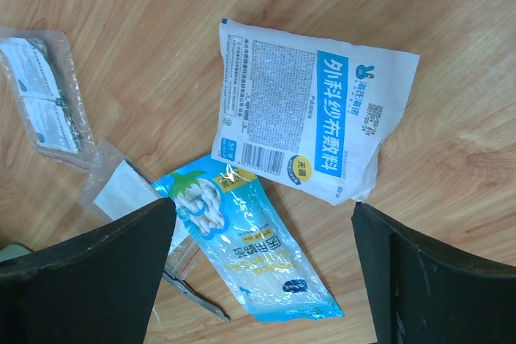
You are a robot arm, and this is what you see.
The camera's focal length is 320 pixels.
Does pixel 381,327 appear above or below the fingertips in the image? below
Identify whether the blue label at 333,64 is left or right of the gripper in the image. right
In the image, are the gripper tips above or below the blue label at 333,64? below
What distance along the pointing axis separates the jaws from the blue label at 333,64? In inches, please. 2.5 inches
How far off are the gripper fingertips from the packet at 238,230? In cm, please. 10.3 centimetres
